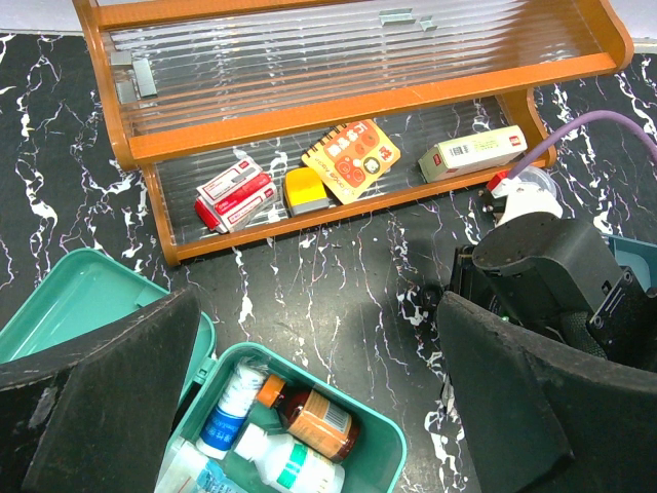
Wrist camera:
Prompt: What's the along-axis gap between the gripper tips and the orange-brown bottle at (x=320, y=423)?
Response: Around 3.1 cm

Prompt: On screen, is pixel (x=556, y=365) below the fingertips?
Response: Yes

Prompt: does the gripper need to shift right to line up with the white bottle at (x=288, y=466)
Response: No

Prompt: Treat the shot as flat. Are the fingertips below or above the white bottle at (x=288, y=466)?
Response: Above

